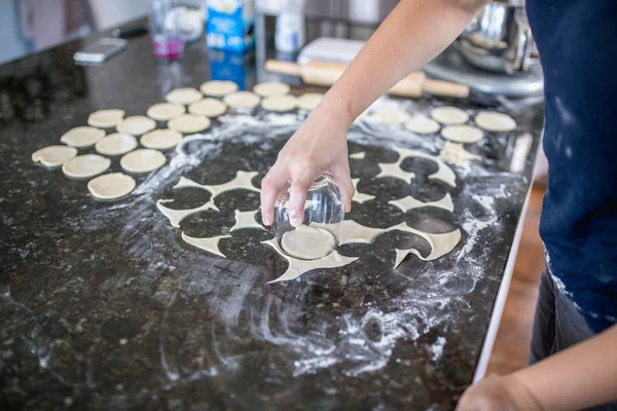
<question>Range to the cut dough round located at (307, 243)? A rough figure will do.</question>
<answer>~1.1 m</answer>
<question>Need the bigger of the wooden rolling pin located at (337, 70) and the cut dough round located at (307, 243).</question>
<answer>the wooden rolling pin</answer>
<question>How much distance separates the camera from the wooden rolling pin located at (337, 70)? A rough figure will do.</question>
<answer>~1.6 m</answer>
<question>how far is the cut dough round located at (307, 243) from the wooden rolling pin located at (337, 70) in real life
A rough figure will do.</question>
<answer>~0.6 m</answer>
